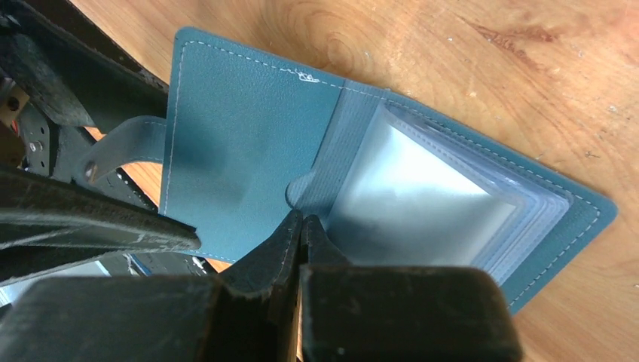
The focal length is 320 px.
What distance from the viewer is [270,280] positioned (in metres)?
0.074

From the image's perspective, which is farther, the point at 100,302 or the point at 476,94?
the point at 476,94

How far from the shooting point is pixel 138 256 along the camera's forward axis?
0.277 meters

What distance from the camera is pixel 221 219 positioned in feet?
0.473

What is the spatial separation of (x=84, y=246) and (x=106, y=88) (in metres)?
0.059

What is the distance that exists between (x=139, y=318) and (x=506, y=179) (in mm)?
106

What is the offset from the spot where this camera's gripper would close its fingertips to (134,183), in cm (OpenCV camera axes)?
(-13.5, -1.4, 10.0)

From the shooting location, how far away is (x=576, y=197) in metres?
0.102

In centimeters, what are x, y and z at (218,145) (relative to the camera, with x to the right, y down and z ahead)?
(-3.8, -1.3, 12.6)

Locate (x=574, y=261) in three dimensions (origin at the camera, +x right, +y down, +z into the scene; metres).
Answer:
(0.089, 0.028, 0.111)

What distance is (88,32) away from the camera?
0.111m

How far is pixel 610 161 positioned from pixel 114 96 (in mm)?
172

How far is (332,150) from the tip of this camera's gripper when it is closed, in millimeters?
39

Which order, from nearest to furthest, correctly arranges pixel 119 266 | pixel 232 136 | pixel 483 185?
pixel 483 185
pixel 232 136
pixel 119 266

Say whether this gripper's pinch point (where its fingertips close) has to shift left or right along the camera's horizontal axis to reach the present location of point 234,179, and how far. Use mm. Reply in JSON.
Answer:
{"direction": "left", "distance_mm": 28}

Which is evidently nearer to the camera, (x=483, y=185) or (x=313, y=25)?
(x=483, y=185)

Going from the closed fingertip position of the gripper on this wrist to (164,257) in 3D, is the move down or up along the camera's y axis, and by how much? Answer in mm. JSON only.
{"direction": "down", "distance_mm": 44}

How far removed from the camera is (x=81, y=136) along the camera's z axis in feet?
0.882

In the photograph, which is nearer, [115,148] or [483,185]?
[483,185]

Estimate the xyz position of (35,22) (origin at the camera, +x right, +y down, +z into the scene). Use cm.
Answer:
(-8.8, -4.9, 10.0)

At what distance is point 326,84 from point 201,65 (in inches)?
1.69

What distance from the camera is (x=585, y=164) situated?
0.333 feet

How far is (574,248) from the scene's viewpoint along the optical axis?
4.15 inches

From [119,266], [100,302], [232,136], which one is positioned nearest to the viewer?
[100,302]

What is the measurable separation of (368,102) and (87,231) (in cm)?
10.6

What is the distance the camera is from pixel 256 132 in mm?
122
